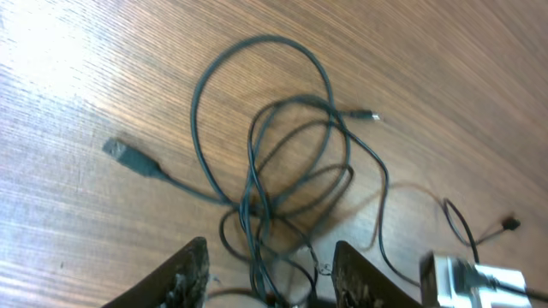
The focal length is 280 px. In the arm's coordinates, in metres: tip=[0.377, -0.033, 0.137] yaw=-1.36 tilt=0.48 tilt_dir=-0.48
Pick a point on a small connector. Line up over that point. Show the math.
Small connector: at (128, 155)
Going straight down, the gripper lands at: (217, 177)
Error right in the picture ~ -0.066 m
Error up in the picture ~ 0.021 m
Picture right, in the arm's axes = (cos(yaw), sin(yaw)) = (cos(-1.36), sin(-1.36)) = (0.209, -0.978)
Picture up, in the arm's axes = (-sin(yaw), cos(yaw)) = (0.978, 0.209)
Move = error right * picture right + error up * picture up = -0.066 * (0.209, -0.978) + 0.021 * (0.978, 0.209) = (0.007, 0.069) m
Goal = tip + move = (0.377, -0.033) + (0.007, 0.069) = (0.384, 0.036) m
Length of the move = sqrt(0.007**2 + 0.069**2) = 0.069 m
Lined up to begin with (within 0.02 m)? 0.069 >= 0.02, so no
